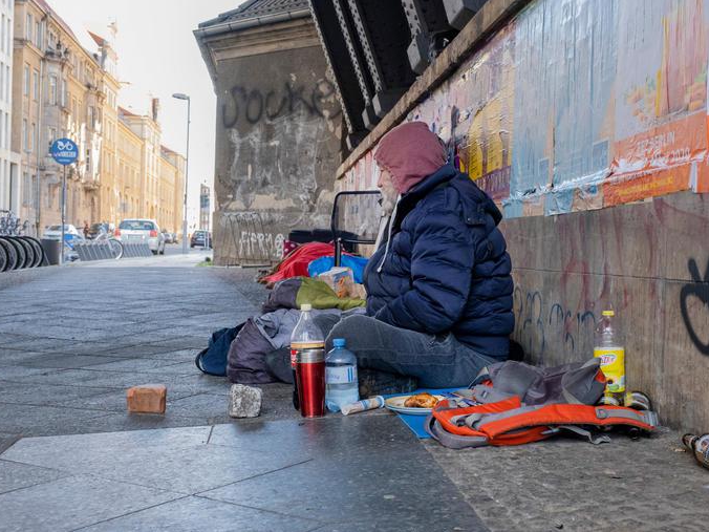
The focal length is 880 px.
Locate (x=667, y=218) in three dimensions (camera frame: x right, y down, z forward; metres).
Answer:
(1.17, -0.18, 3.26)

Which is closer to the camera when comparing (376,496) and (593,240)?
(376,496)

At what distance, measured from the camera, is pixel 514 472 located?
9.04 feet

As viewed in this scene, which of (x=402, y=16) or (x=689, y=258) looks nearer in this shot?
(x=689, y=258)

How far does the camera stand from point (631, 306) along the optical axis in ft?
11.7

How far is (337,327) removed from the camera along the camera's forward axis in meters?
4.01

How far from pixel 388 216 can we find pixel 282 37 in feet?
50.0

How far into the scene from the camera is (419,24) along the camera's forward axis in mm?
7921

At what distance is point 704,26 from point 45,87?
64.3 m

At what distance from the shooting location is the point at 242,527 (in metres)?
2.29

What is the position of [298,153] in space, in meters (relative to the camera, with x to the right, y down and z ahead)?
(-1.24, -2.48, 19.43)

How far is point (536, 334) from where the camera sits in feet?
15.5

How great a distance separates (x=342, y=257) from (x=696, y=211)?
5773 mm

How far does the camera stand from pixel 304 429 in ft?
11.6

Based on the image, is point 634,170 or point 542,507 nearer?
point 542,507

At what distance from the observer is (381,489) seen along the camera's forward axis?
2601 mm

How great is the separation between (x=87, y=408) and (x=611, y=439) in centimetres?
233

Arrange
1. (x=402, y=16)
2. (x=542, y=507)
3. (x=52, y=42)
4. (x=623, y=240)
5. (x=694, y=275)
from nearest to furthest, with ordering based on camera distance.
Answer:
(x=542, y=507), (x=694, y=275), (x=623, y=240), (x=402, y=16), (x=52, y=42)

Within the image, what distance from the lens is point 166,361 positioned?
5581mm

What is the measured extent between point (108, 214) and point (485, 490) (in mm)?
81211

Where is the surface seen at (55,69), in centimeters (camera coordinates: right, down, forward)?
(-2123, -1391, 6273)

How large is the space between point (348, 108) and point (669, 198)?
466 inches

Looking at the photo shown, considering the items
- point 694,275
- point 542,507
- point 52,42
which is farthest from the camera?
point 52,42
